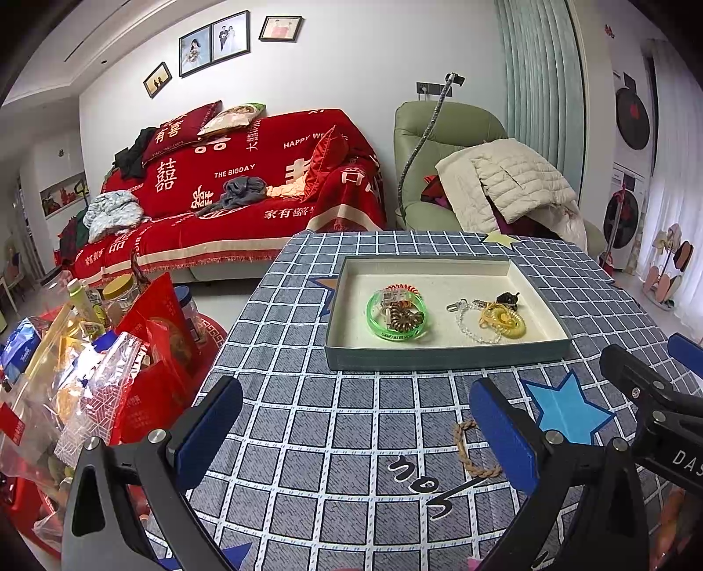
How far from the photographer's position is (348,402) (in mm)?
251

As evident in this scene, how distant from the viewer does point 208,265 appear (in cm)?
127.7

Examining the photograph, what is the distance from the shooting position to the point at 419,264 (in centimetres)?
43.5

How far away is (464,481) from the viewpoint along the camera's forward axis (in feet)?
0.563

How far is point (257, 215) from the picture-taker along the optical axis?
45.58 inches

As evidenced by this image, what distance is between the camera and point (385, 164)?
5.630ft

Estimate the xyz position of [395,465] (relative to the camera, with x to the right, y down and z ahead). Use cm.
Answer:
(3.4, 13.6, 19.3)

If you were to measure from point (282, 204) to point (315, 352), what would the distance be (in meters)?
1.088

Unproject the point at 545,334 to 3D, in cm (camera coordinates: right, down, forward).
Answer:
(26.0, 4.7, 30.0)

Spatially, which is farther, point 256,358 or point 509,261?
point 509,261

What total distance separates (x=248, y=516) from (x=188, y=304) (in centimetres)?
51.7

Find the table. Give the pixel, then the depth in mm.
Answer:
(308, 439), 217 mm

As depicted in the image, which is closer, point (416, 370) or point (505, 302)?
point (416, 370)

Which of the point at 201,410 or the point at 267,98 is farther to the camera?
the point at 267,98

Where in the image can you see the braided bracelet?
(472, 448)

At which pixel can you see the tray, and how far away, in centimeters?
(440, 356), 26.1 centimeters

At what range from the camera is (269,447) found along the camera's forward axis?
208mm

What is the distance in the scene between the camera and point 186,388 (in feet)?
1.173

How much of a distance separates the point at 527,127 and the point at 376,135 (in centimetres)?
104.3

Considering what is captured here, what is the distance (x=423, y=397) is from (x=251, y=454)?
6.78 inches
